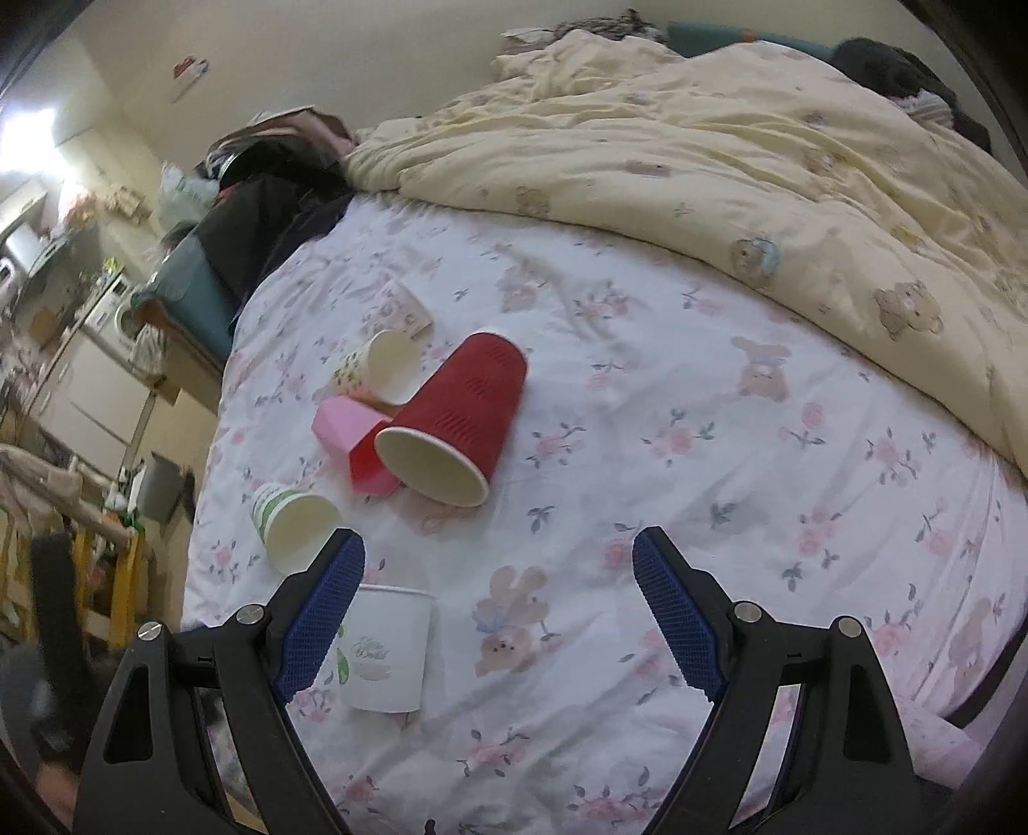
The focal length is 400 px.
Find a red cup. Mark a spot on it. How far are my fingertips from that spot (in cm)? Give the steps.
Where the fingertips would meet: at (501, 536), depth: about 12.9 cm
Red cup: at (444, 442), depth: about 23.9 cm
Ahead = object depth - fingertip depth = 23.9 - 12.9 = 11.0 cm
Right of the fingertips: about -3.4 cm
Down from the fingertips: about -2.8 cm
Straight-line distance = sqrt(ahead^2 + right^2 + down^2) = sqrt(11.0^2 + (-3.4)^2 + (-2.8)^2) = 11.8 cm
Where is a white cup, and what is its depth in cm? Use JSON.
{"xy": [383, 633], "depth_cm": 21.0}
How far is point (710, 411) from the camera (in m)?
0.260
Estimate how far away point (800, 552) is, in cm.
18.3
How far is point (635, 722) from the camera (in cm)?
16.8
